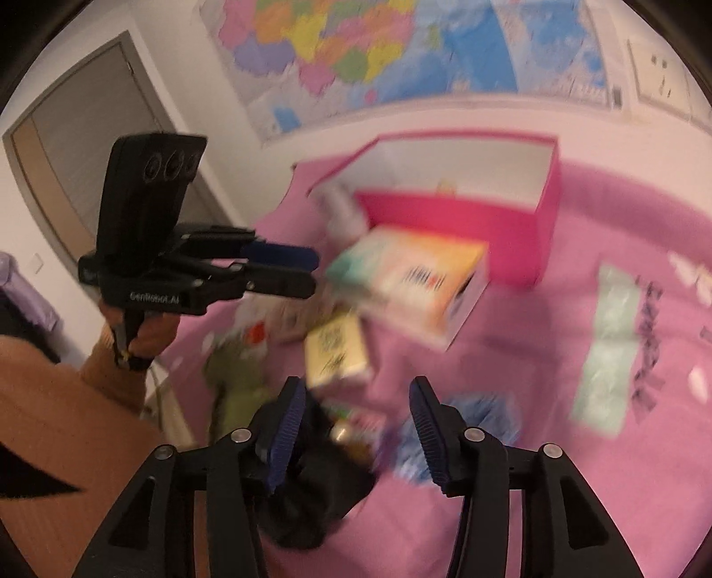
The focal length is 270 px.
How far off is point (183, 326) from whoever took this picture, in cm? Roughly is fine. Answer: 41
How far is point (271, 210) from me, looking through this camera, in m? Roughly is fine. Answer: 1.07
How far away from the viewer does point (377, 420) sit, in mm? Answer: 183
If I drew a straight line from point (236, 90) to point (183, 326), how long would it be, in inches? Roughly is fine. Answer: 29
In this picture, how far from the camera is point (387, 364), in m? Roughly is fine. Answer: 0.23
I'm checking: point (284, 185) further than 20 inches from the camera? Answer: Yes.
